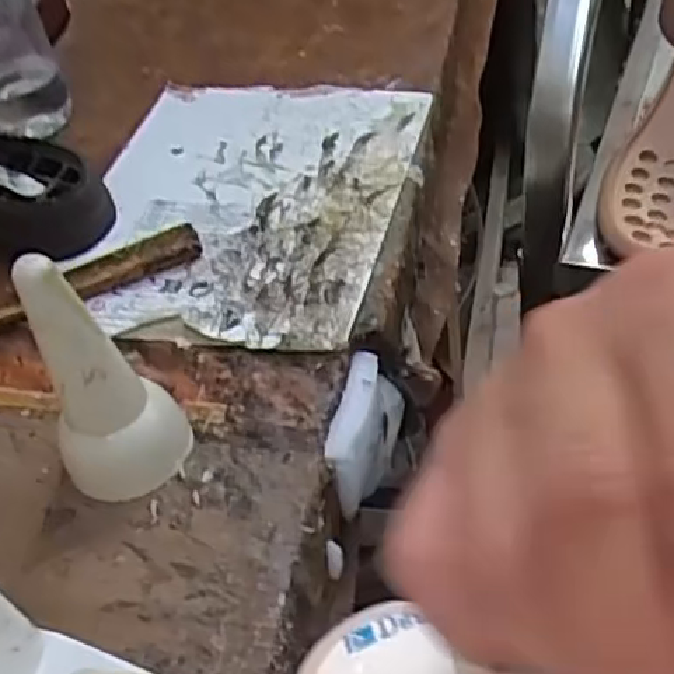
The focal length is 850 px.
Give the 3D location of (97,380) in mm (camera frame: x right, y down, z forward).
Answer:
(-120, 22, 437)

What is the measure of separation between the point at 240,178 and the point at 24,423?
252mm

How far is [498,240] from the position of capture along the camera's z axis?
59.79 inches

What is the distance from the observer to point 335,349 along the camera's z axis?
0.52m

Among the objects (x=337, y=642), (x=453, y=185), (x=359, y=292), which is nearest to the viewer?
(x=337, y=642)

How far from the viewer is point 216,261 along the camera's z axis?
1.968ft

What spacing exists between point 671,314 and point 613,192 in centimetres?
41.1

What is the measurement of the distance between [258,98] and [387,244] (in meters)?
0.23

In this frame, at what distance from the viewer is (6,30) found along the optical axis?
0.74 metres

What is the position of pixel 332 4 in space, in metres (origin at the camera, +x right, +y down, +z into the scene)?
(-0.003, -0.323, 0.862)

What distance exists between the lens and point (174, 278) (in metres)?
0.59

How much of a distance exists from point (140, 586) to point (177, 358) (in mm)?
162

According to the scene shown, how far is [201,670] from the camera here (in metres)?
0.39

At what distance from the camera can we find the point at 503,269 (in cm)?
156.3

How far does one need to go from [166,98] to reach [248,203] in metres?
0.19

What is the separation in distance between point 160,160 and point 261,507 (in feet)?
1.18

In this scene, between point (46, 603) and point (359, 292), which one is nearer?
point (46, 603)

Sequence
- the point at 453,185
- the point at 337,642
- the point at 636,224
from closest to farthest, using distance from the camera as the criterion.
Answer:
the point at 337,642
the point at 636,224
the point at 453,185

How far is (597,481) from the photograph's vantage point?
0.12 m

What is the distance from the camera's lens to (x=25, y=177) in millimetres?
636

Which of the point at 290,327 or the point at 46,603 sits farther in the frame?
the point at 290,327

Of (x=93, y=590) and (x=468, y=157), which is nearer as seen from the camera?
(x=93, y=590)

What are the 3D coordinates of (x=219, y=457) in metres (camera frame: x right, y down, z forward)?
(-0.067, 0.069, 0.484)
